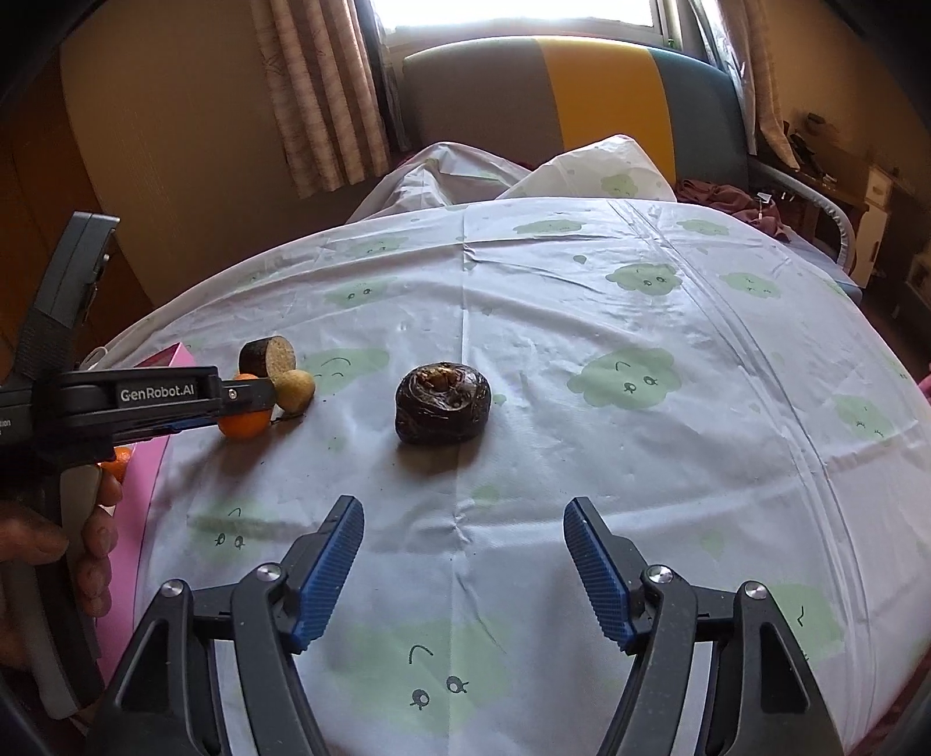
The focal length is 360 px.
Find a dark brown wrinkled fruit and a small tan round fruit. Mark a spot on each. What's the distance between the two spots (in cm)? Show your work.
Dark brown wrinkled fruit: pixel (444, 400), depth ~ 16.2 cm
Small tan round fruit: pixel (295, 387), depth ~ 19.8 cm
Difference in the image plane ~ 9.2 cm
Depth difference = 19.8 - 16.2 = 3.6 cm
Straight-line distance = sqrt(difference in the image plane**2 + depth difference**2) = sqrt(9.2**2 + 3.6**2) = 9.9 cm
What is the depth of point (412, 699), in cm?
9.3
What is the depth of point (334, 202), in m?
1.017
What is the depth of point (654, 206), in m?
0.341
